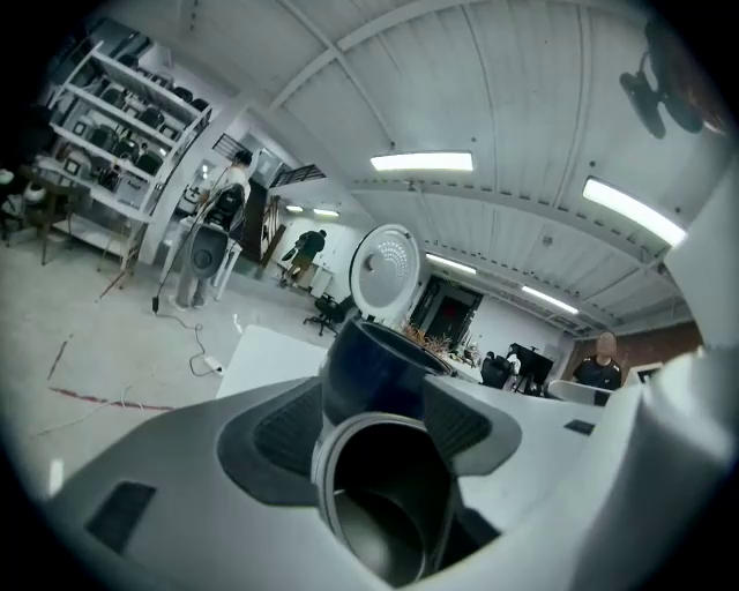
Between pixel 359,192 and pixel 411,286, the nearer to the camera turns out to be pixel 411,286.
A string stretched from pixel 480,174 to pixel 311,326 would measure 3.3 m.
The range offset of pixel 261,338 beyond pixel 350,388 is 0.2 m.
